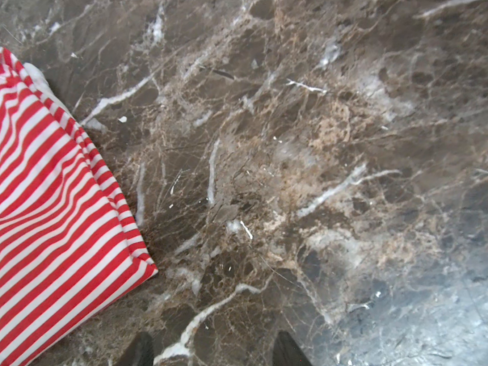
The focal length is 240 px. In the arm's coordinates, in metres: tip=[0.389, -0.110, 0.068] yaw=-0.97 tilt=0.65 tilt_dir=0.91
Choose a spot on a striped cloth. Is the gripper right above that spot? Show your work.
Striped cloth: at (6, 245)
Going straight down, the gripper lands at: (232, 310)
Gap right in the image ≈ -0.139 m
Gap up in the image ≈ 0.038 m
Image right, in the arm's axes = (cos(yaw), sin(yaw)) = (cos(-0.97), sin(-0.97)) = (0.565, -0.825)
Image up, in the arm's axes = (-sin(yaw), cos(yaw)) = (0.825, 0.565)
Move = gap right × image right + gap up × image up = -0.139 × (0.565, -0.825) + 0.038 × (0.825, 0.565) = (-0.047, 0.136) m
Goal = tip + move = (0.389, -0.110) + (-0.047, 0.136) = (0.342, 0.026) m
Distance to move = √((-0.047)² + 0.136²) = 0.144 m
Lined up (within 0.02 m)? 0.144 ≥ 0.02, so no
